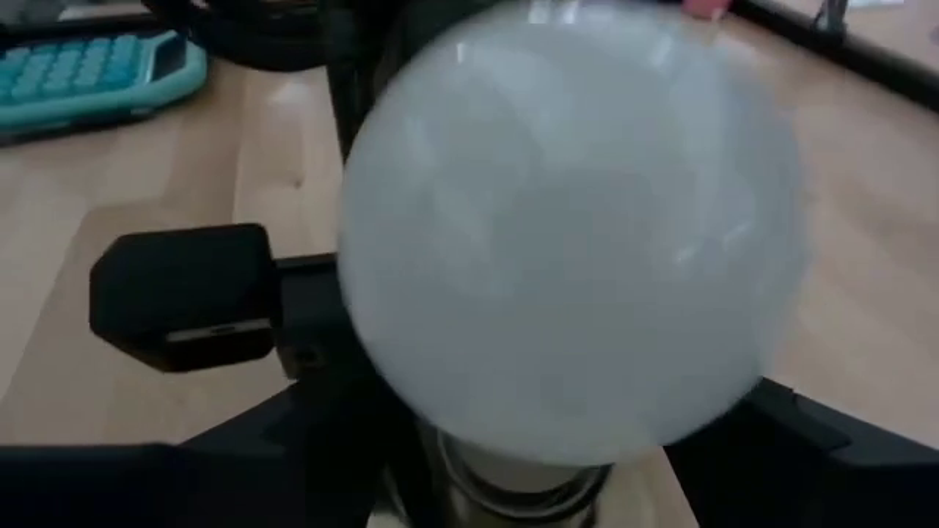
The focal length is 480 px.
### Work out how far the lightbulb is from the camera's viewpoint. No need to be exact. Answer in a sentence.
Relative to the camera, the lightbulb sits at a depth of 2in.

